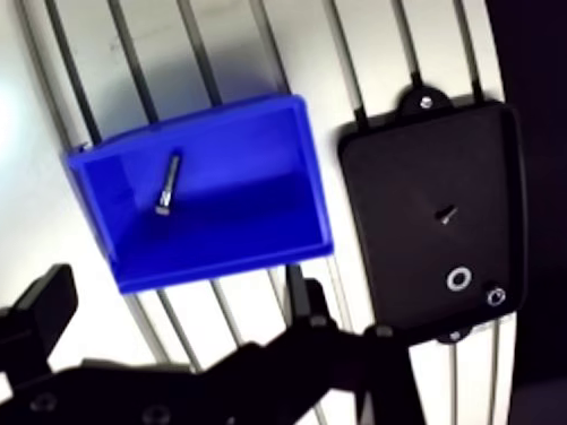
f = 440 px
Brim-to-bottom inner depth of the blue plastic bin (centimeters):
6.7
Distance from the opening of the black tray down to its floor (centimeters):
1.3
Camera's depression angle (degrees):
69
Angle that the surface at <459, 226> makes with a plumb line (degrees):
89
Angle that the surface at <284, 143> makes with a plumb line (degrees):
88
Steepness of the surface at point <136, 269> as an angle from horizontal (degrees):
84
